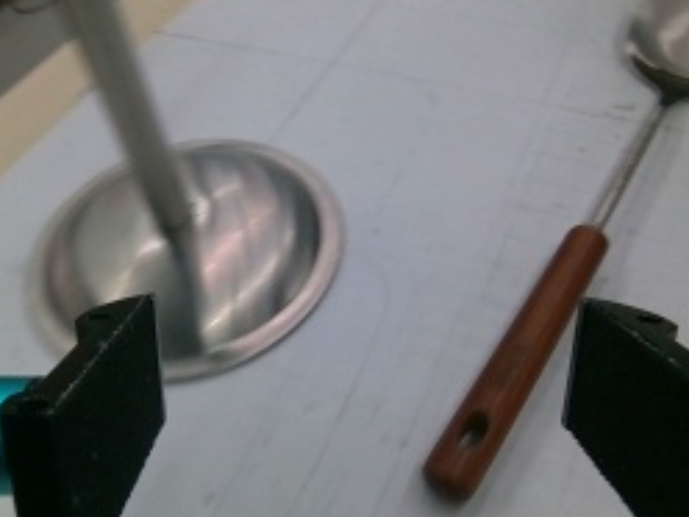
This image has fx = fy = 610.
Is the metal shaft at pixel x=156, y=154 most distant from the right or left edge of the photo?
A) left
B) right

B

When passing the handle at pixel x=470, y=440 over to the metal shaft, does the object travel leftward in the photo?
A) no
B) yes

B

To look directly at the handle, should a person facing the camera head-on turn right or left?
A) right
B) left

B

